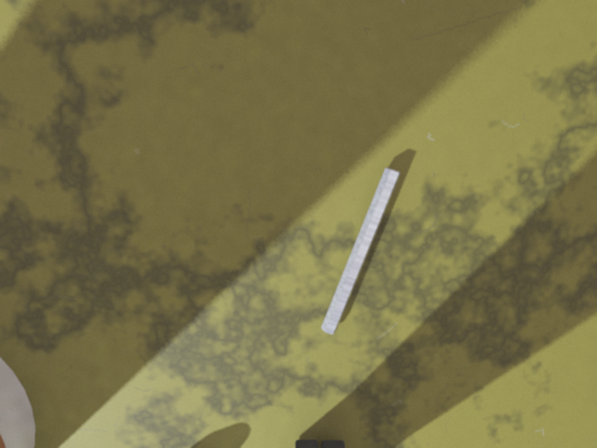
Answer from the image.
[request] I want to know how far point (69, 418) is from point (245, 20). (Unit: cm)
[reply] 11.6
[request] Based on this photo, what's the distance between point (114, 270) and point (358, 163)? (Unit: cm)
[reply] 6.9
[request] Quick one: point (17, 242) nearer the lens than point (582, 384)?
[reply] yes
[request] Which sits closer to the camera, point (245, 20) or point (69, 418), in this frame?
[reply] point (245, 20)
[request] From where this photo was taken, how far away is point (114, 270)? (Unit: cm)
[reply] 12.9
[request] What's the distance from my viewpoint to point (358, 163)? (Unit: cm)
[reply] 12.6
